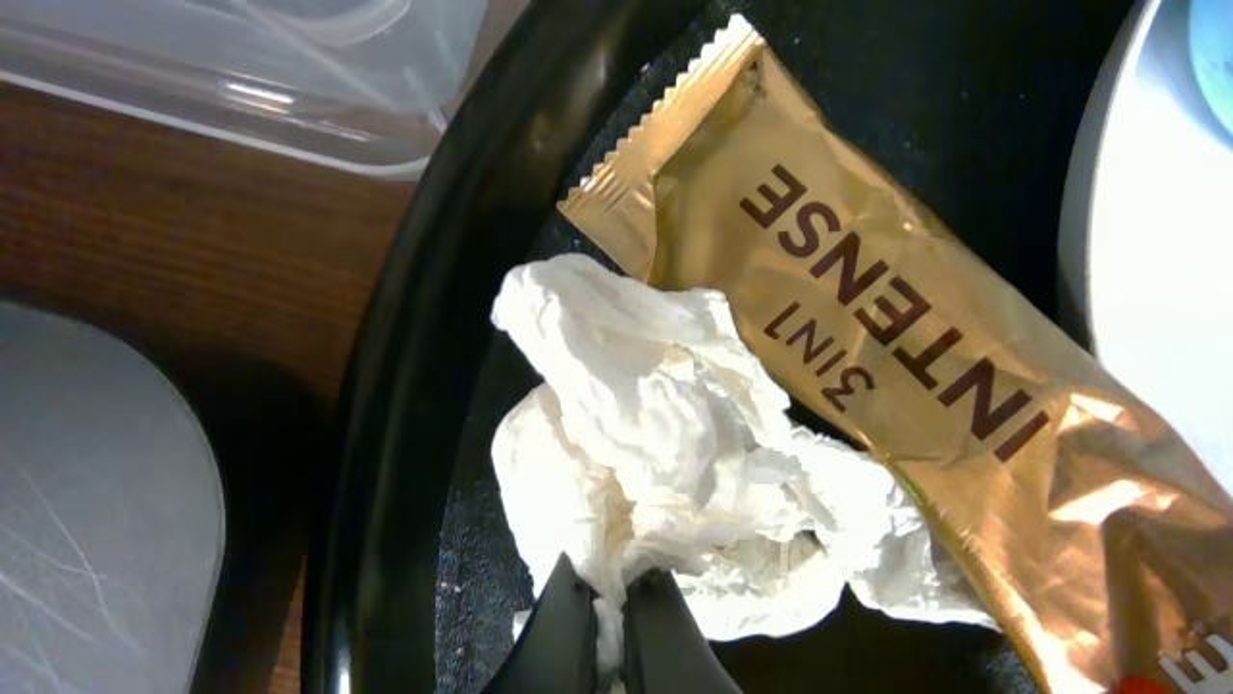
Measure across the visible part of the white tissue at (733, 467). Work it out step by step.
True span ≈ 5.3 cm
Opposite edges: (712, 291), (754, 632)
Span in the image = √((754 − 712)² + (632 − 291)²) = 344 px
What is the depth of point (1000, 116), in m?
0.113
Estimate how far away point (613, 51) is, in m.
0.105
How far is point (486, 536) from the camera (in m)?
0.117
